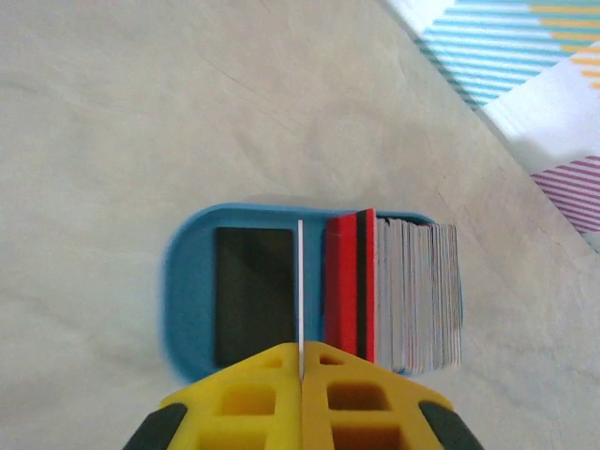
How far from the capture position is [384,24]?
1.036ft

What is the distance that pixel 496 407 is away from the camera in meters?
0.298

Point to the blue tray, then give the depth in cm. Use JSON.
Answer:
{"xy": [192, 282], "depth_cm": 22.5}

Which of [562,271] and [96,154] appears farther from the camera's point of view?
[562,271]

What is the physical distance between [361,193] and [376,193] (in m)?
0.014

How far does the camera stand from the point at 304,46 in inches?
11.12

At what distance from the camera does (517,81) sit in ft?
1.018

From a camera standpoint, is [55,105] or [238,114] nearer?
[55,105]

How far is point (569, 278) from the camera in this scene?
0.353 metres

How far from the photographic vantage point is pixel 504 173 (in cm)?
34.3

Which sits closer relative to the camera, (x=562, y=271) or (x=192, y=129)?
(x=192, y=129)

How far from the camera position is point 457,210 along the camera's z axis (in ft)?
1.032

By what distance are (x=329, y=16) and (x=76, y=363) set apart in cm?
30.1

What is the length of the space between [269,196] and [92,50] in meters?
0.142

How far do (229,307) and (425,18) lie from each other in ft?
0.958

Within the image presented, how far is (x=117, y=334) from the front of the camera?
20.8cm

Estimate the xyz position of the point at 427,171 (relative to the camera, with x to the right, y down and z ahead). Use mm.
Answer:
(111, -46, 309)

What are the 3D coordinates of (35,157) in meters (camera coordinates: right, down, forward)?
(-0.147, -0.039, 0.206)
